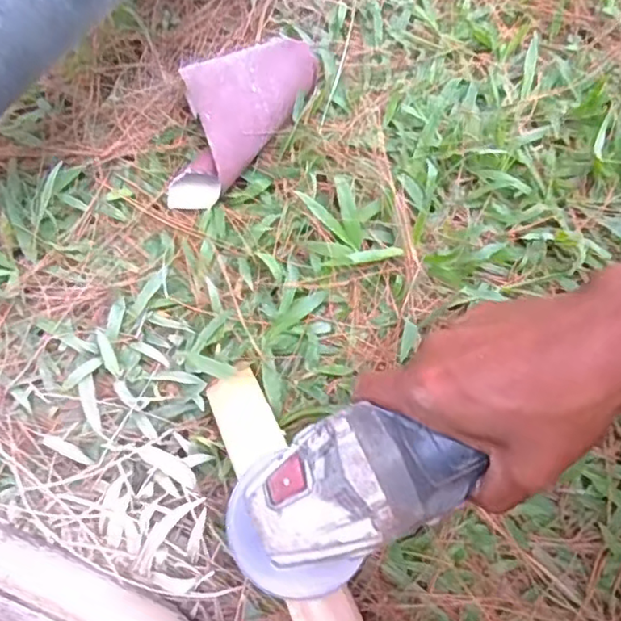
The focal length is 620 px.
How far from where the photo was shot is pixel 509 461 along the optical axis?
297 mm

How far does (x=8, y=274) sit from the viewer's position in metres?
0.468

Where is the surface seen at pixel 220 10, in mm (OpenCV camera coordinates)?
(-85, -282, 589)

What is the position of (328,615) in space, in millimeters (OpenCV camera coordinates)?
(10, 173, 352)

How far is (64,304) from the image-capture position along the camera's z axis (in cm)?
47.9

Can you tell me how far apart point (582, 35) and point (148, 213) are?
41.7cm

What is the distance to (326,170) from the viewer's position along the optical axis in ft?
1.678

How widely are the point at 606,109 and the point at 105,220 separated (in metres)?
0.432

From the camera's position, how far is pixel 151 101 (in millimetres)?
544

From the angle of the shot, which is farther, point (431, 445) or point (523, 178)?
point (523, 178)

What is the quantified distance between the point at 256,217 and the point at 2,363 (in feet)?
0.732

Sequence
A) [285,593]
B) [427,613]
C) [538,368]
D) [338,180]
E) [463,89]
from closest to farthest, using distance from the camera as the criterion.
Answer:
[538,368], [285,593], [427,613], [338,180], [463,89]

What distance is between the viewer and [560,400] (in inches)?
10.84

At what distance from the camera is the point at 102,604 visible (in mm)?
365

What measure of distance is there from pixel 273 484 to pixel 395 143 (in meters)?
0.329

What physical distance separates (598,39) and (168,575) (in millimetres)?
568

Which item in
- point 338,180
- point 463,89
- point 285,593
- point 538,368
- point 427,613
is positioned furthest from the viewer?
point 463,89

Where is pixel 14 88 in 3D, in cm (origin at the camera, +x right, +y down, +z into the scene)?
(-18.3, -13.8, 38.7)

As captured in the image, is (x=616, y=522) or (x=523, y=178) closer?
(x=616, y=522)

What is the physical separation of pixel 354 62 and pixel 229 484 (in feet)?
1.268

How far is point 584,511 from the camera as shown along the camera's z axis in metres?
0.428

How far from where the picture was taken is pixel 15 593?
0.352m

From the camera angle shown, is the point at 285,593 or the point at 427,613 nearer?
the point at 285,593
